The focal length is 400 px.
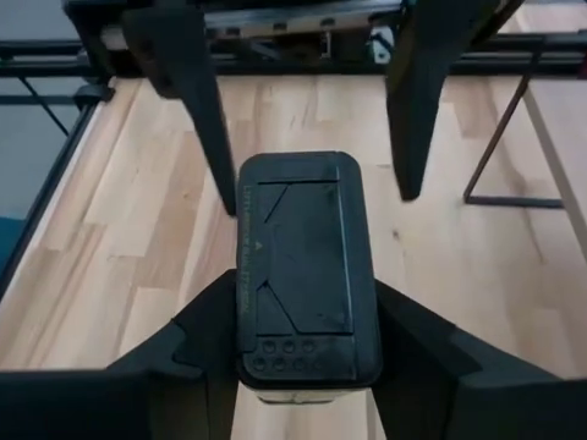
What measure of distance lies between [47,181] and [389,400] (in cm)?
52.0

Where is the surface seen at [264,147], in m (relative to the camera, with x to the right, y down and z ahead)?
(-0.038, -0.092, 0.503)

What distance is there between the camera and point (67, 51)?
60.7 centimetres

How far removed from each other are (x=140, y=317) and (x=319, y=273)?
33.5cm

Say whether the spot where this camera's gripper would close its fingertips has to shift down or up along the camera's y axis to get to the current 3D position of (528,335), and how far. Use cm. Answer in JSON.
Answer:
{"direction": "down", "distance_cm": 8.4}

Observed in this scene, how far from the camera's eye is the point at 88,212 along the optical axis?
44.7cm

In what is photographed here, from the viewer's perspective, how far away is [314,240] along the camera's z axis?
9.5cm

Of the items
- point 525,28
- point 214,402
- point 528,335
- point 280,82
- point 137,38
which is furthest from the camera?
point 525,28

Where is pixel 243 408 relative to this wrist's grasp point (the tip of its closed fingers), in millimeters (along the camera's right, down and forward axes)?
(-44, 140, 220)

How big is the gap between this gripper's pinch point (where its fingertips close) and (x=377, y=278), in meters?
0.303

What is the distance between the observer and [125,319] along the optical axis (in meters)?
0.373

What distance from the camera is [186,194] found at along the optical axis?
46.1cm

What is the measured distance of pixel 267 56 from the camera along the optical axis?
57.1cm

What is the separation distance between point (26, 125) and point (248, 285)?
201.7cm

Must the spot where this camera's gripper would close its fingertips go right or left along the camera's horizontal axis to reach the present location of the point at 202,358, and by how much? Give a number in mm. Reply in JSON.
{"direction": "left", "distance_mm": 17}

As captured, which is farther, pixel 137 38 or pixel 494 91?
pixel 494 91

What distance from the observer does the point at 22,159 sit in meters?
1.543

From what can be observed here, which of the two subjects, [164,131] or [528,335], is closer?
[528,335]

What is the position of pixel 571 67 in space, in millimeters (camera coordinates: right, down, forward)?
(370, -203, 555)

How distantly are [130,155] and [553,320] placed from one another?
0.496 metres

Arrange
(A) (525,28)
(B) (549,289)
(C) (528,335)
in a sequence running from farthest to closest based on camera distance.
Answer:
(A) (525,28) → (B) (549,289) → (C) (528,335)

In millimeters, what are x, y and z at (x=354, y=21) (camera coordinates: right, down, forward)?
(25, -84, 170)

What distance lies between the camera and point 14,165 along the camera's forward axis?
60.06 inches

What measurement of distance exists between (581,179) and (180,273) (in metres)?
0.344

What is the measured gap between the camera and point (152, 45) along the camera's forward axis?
0.146m

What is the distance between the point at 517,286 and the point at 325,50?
0.402 meters

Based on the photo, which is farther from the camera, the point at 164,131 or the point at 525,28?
the point at 525,28
